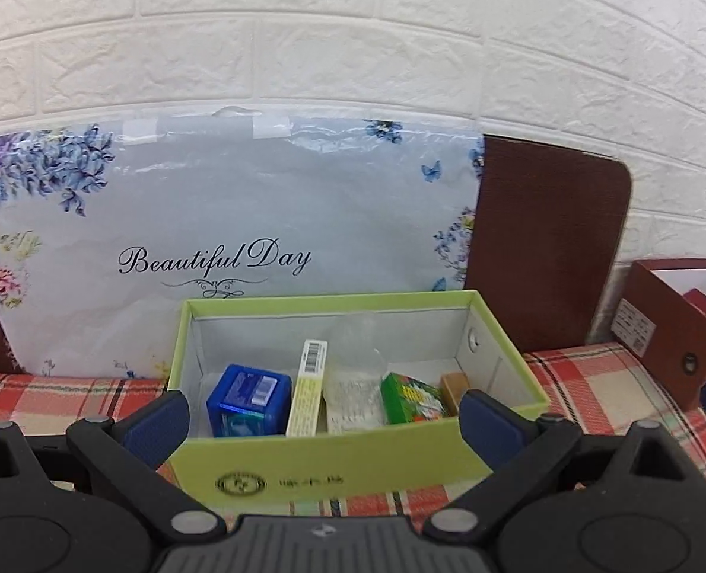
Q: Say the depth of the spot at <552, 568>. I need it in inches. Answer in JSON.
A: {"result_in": 1.8}
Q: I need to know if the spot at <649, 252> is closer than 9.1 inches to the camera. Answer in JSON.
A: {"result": false}
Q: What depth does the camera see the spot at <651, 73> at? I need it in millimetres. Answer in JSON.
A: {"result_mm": 385}
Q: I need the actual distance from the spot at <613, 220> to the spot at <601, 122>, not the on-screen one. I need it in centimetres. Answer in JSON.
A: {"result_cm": 11.3}
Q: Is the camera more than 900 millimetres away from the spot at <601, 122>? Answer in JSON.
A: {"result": false}
